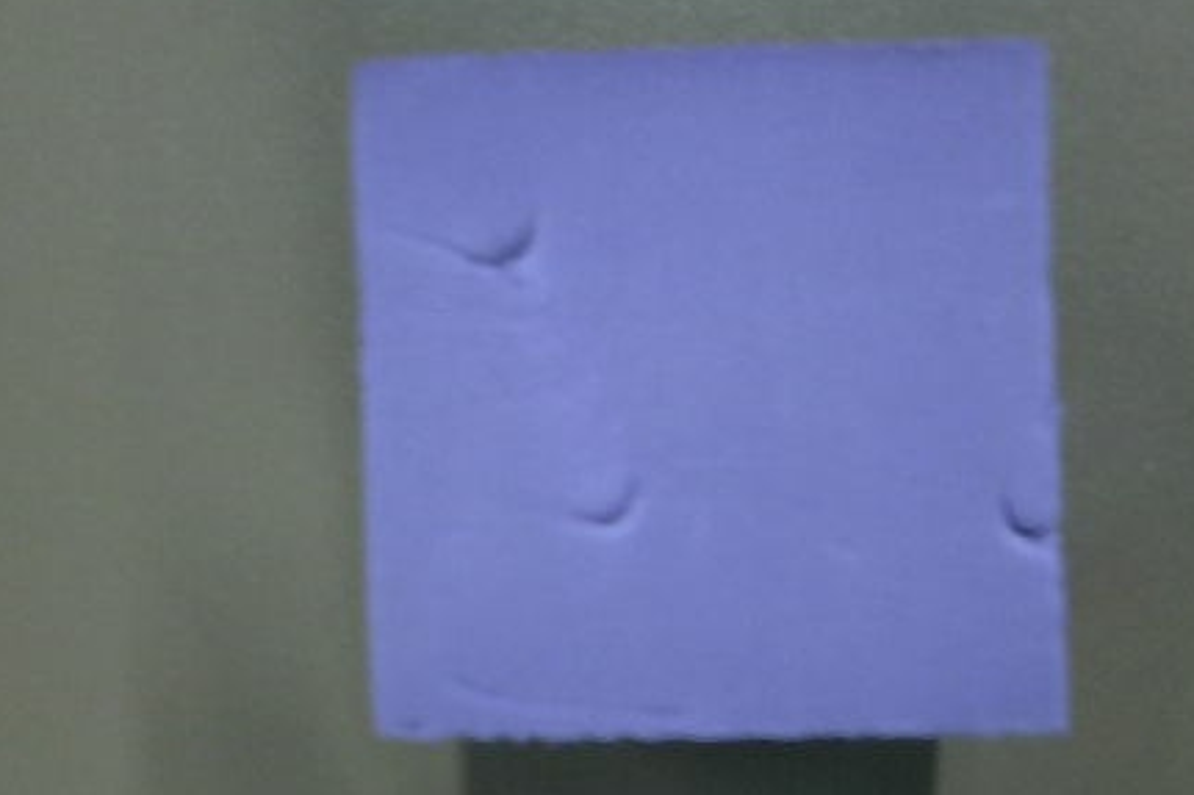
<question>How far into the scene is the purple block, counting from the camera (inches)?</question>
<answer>4.4 inches</answer>
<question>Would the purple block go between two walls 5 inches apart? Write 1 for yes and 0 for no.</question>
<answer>1</answer>
